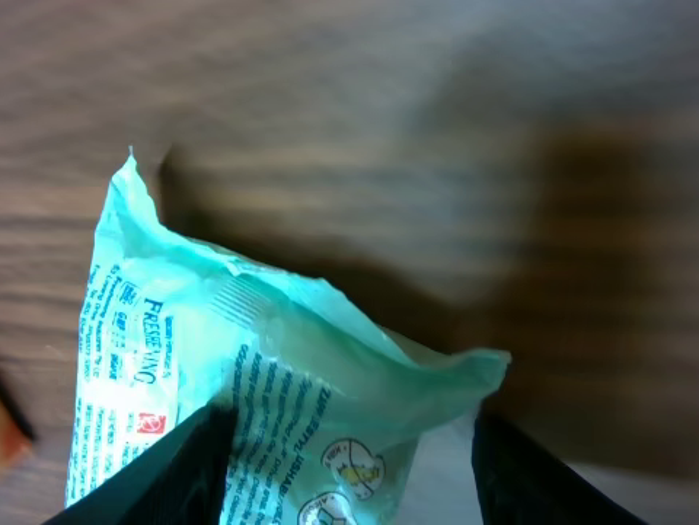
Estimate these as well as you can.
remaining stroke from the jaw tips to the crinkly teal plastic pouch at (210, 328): 0.2 inches
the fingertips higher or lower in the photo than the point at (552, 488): higher
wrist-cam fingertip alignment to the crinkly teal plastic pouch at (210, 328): 1.1 inches left, 0.8 inches up
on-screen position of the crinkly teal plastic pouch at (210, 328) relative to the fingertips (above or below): above
